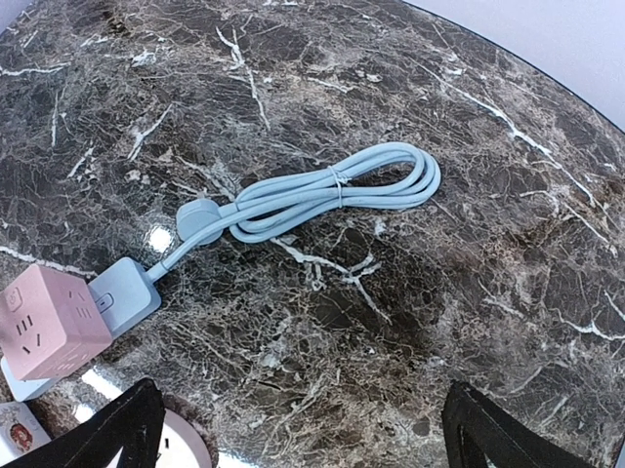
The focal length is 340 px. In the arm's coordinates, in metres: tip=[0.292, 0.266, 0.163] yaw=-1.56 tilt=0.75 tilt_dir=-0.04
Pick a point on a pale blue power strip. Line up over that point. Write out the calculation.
Pale blue power strip: pixel (278, 204)
Going straight down, the gripper lands at: (294, 365)
Gap right in the image ~ -0.013 m
Gap up in the image ~ 0.117 m
Image right, in the arm's axes = (cos(yaw), sin(yaw)) = (cos(-1.56), sin(-1.56)) = (0.011, -1.000)
Image up, in the arm's axes = (-sin(yaw), cos(yaw)) = (1.000, 0.011)
Move = gap right * image right + gap up * image up = -0.013 * (0.011, -1.000) + 0.117 * (1.000, 0.011) = (0.117, 0.014) m
Goal = tip + move = (0.292, 0.266) + (0.117, 0.014) = (0.409, 0.280) m
Distance to move = sqrt(0.117**2 + 0.014**2) = 0.118 m
Lined up to begin with (within 0.02 m)? 0.118 >= 0.02, so no
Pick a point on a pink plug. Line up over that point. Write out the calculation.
Pink plug: pixel (55, 331)
Going straight down, the gripper lands at: (294, 365)
Gap right in the image ~ -0.145 m
Gap up in the image ~ 0.015 m
Image right, in the arm's axes = (cos(yaw), sin(yaw)) = (cos(-1.56), sin(-1.56)) = (0.011, -1.000)
Image up, in the arm's axes = (-sin(yaw), cos(yaw)) = (1.000, 0.011)
Move = gap right * image right + gap up * image up = -0.145 * (0.011, -1.000) + 0.015 * (1.000, 0.011) = (0.013, 0.145) m
Goal = tip + move = (0.292, 0.266) + (0.013, 0.145) = (0.305, 0.411) m
Distance to move = sqrt(0.013**2 + 0.145**2) = 0.146 m
Lined up to begin with (within 0.02 m)? 0.146 >= 0.02, so no
